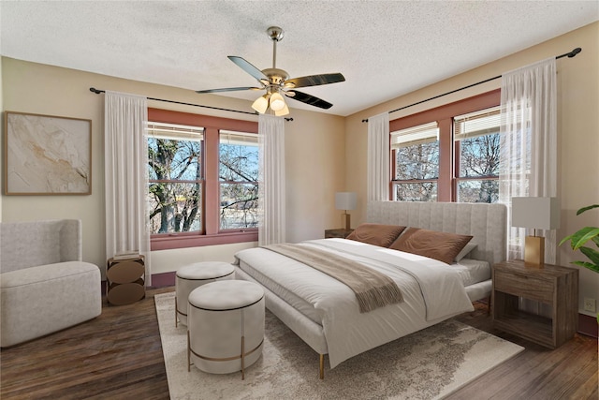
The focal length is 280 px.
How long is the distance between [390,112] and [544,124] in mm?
2142

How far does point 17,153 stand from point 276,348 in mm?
3718

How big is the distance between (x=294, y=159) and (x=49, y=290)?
12.4 ft

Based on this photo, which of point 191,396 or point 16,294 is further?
point 16,294

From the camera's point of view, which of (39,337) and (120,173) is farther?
(120,173)

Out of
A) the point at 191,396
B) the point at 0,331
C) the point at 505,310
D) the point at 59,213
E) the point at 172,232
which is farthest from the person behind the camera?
the point at 172,232

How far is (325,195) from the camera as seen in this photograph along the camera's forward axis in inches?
218

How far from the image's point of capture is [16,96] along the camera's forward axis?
10.7ft

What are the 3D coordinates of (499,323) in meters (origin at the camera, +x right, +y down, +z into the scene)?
(1.90, 1.17, 2.64)

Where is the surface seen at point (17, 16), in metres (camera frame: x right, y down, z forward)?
(-2.53, -1.64, 2.49)

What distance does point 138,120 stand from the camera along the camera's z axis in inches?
151

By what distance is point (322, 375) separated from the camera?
1.93m

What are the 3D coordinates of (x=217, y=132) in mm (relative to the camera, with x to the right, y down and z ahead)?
(-1332, -1096, 4520)

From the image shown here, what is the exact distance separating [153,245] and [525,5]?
16.2 feet

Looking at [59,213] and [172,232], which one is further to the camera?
[172,232]

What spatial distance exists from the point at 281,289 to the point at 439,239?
1.93m

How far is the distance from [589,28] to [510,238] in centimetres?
209

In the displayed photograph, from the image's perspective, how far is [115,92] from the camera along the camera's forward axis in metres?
3.69

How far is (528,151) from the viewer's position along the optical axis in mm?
2902

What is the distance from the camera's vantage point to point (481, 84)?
3422mm

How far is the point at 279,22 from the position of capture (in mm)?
2549

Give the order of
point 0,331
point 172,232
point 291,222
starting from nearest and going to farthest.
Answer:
point 0,331 < point 172,232 < point 291,222

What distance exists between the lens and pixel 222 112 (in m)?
4.53
